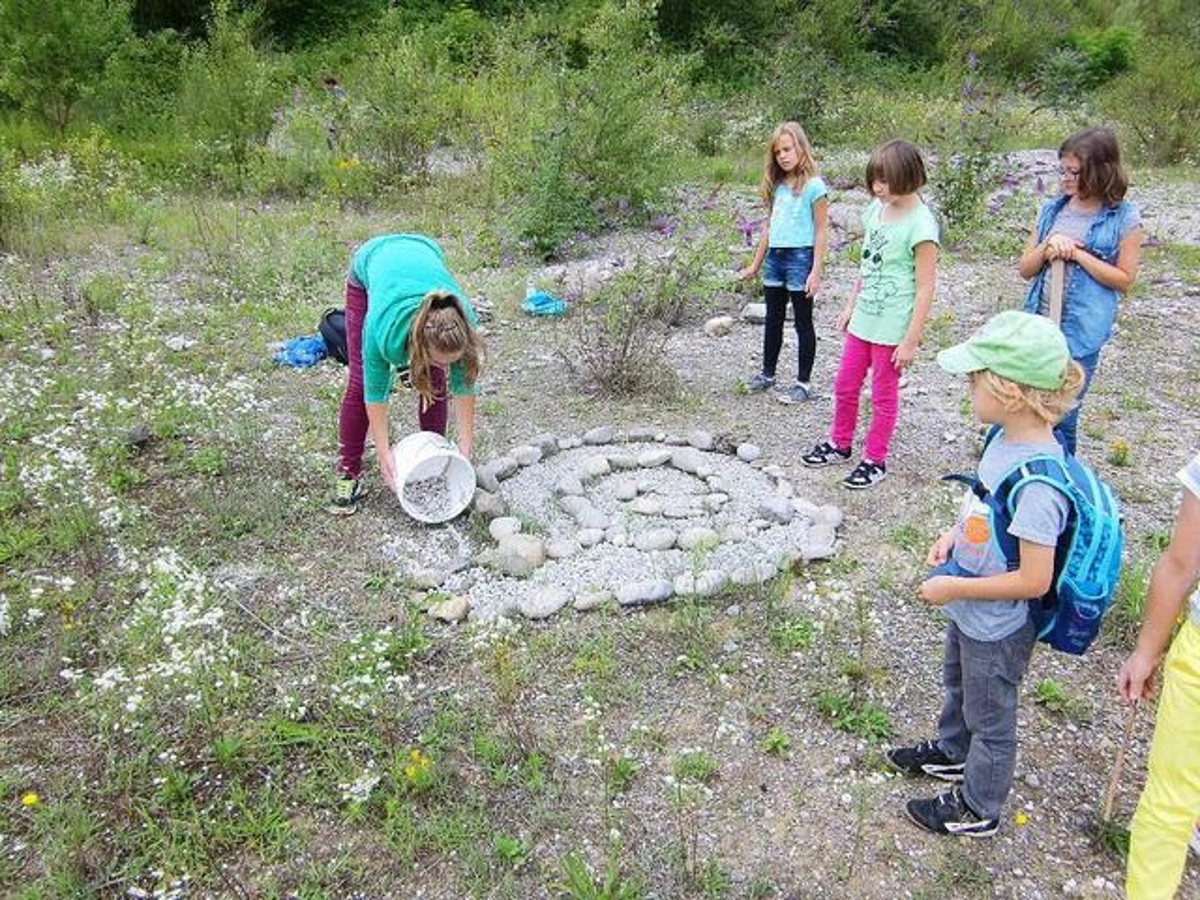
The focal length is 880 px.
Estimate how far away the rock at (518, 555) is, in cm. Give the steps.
Edges: (492, 555), (546, 555)
Actual size ≈ 23.2 cm
Size in the image = 546 − 492 = 54 px
Depth = focal length × actual size / size in the image = 880 × 23.2 / 54 = 378.1 cm
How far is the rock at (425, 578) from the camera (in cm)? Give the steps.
Edges: (410, 583), (444, 574)
Actual size ≈ 14.8 cm
Size in the image = √((444 − 410)² + (583 − 574)²) = 35 px
Depth = focal length × actual size / size in the image = 880 × 14.8 / 35 = 372.1 cm
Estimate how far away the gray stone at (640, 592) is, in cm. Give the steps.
Edges: (614, 596), (673, 588)
Actual size ≈ 24.0 cm
Size in the image = √((673 − 614)² + (596 − 588)²) = 60 px
Depth = focal length × actual size / size in the image = 880 × 24.0 / 60 = 352.0 cm
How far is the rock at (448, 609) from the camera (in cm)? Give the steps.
Edges: (428, 616), (469, 605)
Actual size ≈ 16.7 cm
Size in the image = √((469 − 428)² + (616 − 605)²) = 42 px
Depth = focal length × actual size / size in the image = 880 × 16.7 / 42 = 349.9 cm
